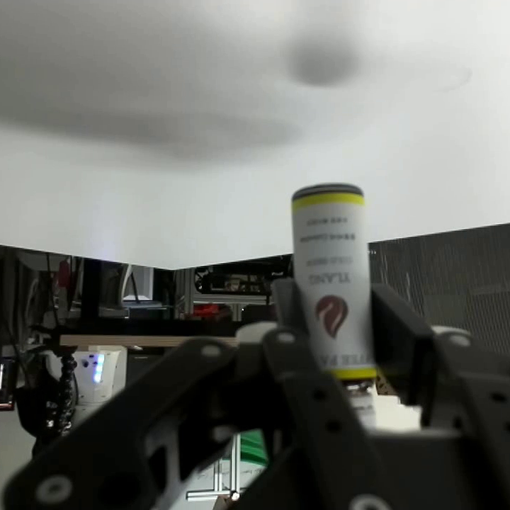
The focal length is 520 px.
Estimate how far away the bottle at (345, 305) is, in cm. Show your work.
Physical span ≈ 2.0 cm
Endpoints: (303, 308), (370, 304)
Apparent span = sqrt((370 - 303)^2 + (308 - 304)^2) = 67 px
Depth = focal length * physical span / apparent span = 520 * 2.0 / 67 = 15.5 cm
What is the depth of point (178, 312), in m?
2.602
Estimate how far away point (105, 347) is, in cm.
140.5
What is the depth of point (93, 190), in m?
0.256
